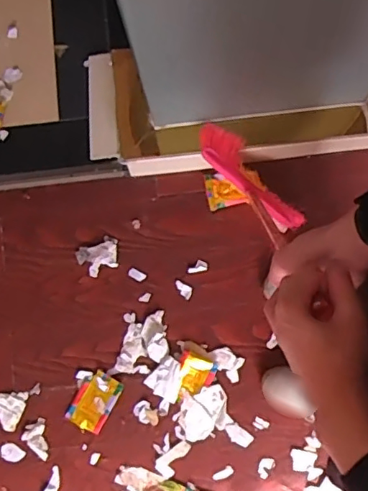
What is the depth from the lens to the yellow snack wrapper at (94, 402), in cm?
131.7
